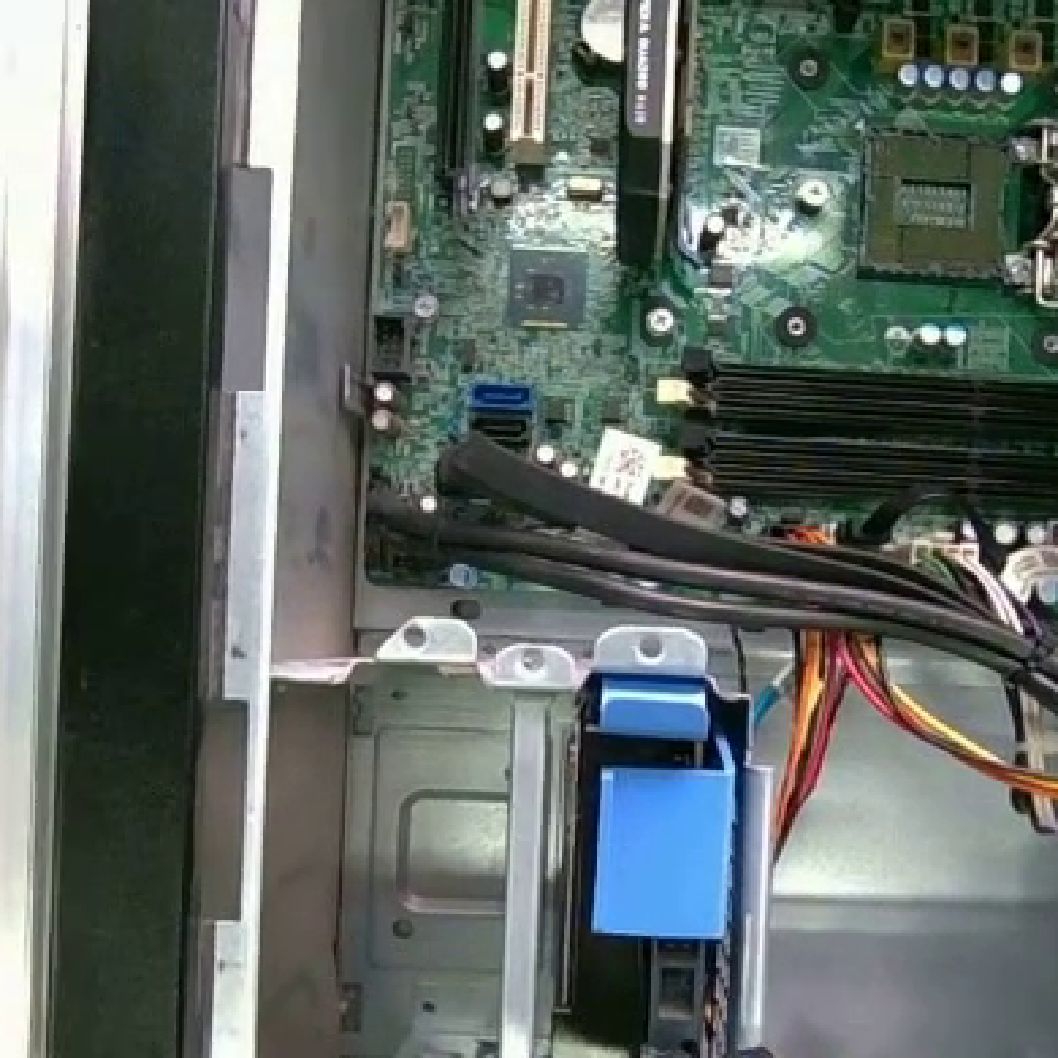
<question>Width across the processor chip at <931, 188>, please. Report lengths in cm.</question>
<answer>4.0</answer>
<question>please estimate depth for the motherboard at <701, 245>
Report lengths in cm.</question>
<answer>30.2</answer>
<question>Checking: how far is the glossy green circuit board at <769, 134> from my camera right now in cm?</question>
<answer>30.6</answer>
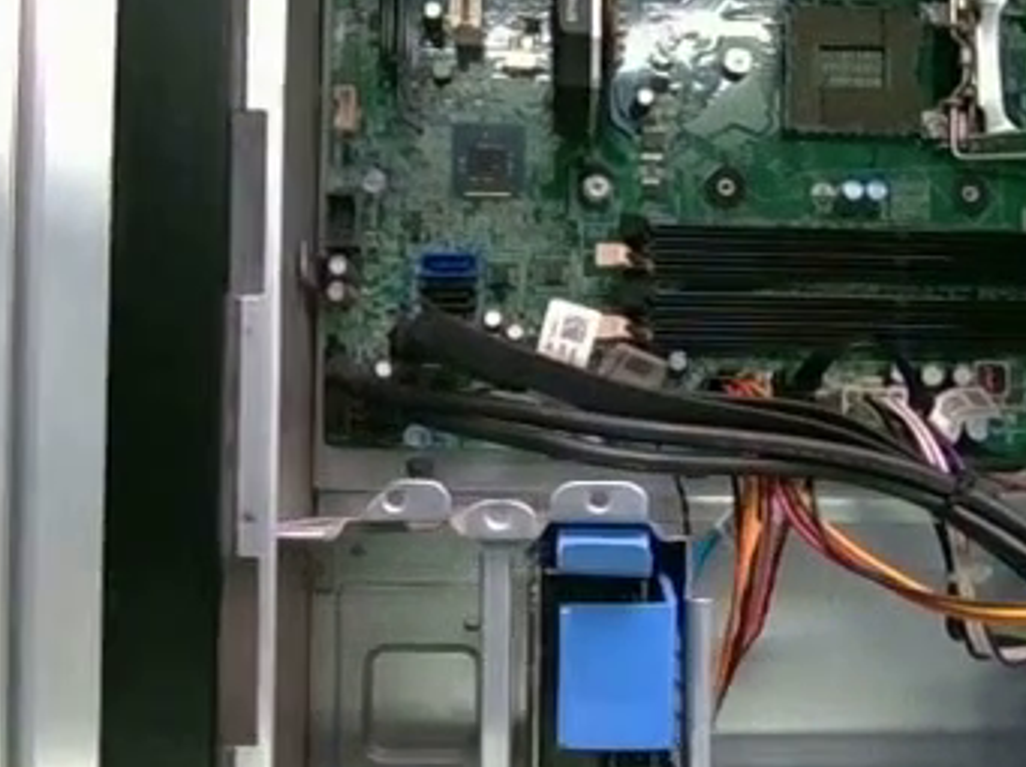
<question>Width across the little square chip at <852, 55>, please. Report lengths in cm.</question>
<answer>4.1</answer>
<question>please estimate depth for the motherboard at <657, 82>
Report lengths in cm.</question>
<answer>35.7</answer>
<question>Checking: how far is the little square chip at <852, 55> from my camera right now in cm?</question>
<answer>36.0</answer>
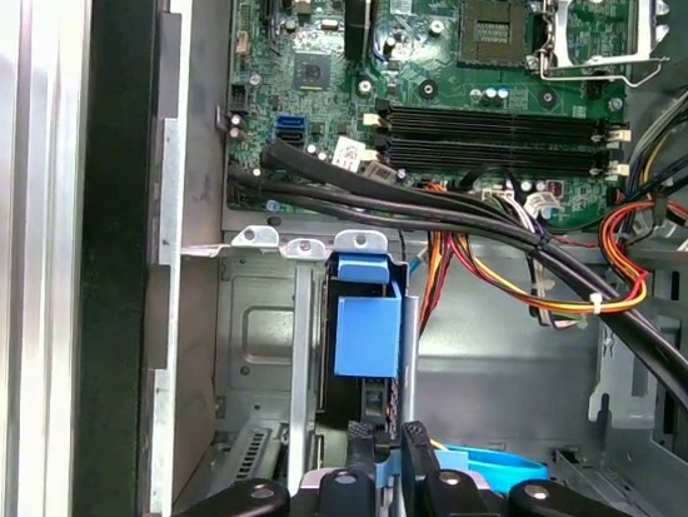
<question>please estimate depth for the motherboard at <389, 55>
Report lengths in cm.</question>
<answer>30.0</answer>
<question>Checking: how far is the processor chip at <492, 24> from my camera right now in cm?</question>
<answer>30.2</answer>
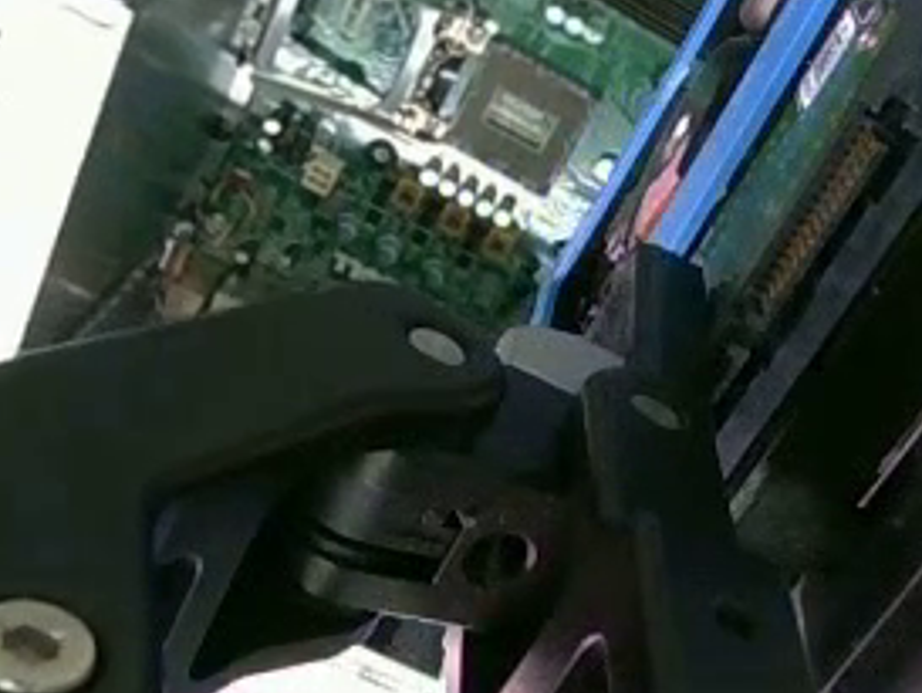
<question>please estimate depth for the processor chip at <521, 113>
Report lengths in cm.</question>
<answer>46.5</answer>
